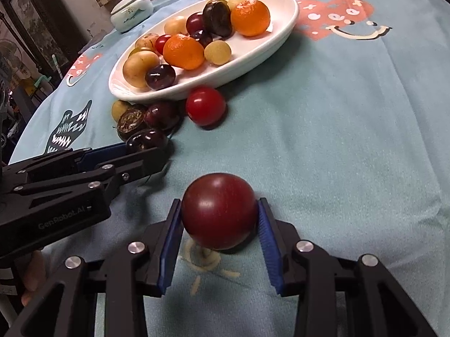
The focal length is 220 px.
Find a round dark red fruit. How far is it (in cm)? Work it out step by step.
Location: (219, 203)
Opposite edges: (181, 211), (257, 211)
Span in pixels = 257 - 181 = 76 px
Actual span ~ 3.8 cm
Distance from the camera = focal length * actual span / span in pixels = 220 * 3.8 / 76 = 11.0 cm
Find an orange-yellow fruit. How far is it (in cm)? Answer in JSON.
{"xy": [251, 15], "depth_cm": 20.9}
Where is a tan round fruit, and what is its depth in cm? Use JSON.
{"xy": [138, 63], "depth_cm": 21.8}
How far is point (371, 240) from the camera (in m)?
0.09
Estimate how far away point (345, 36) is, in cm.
18.9
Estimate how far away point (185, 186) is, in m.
0.15
